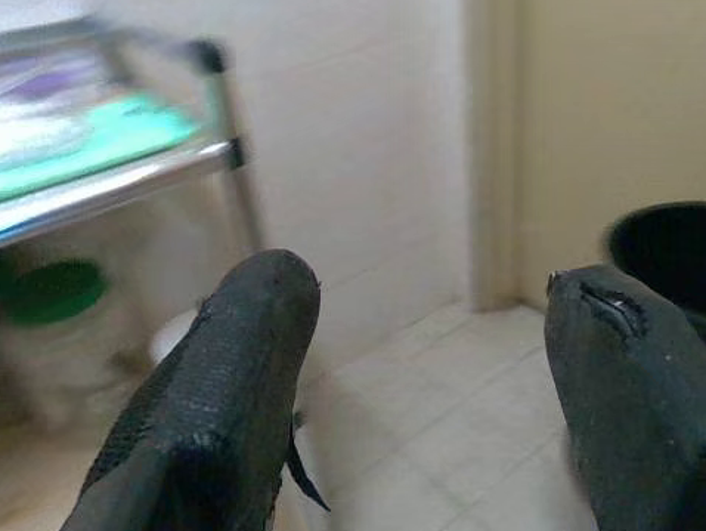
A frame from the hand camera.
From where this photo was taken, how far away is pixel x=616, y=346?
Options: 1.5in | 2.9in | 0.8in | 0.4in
2.9in
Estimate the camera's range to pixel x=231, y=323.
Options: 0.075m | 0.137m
0.075m
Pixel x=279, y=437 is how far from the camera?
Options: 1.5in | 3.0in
3.0in
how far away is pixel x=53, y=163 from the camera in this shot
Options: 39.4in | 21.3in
21.3in
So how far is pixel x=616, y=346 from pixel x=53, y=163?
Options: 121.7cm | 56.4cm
56.4cm
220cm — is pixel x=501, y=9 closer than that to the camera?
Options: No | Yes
Yes
